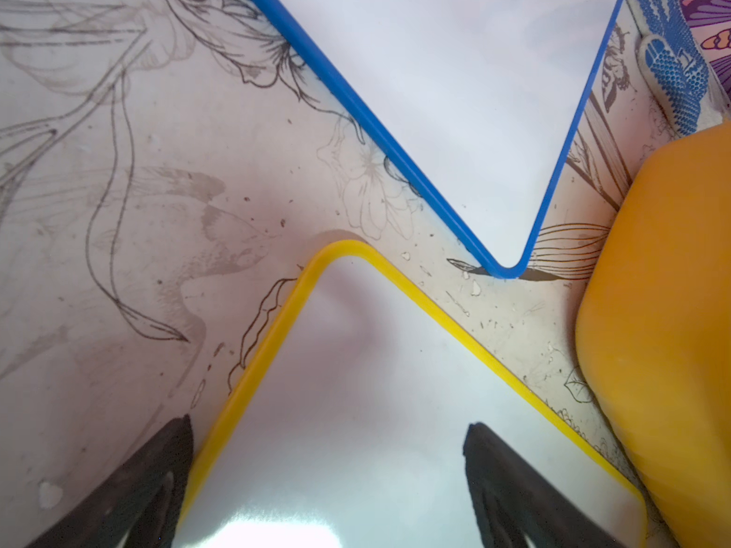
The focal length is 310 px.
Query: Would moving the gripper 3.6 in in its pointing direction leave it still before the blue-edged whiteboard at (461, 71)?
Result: yes
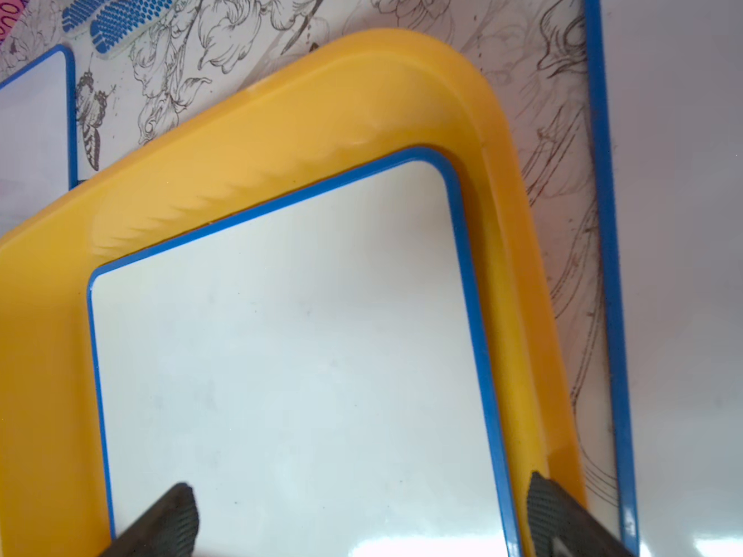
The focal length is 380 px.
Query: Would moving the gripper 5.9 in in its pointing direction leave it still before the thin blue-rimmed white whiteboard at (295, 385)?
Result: no
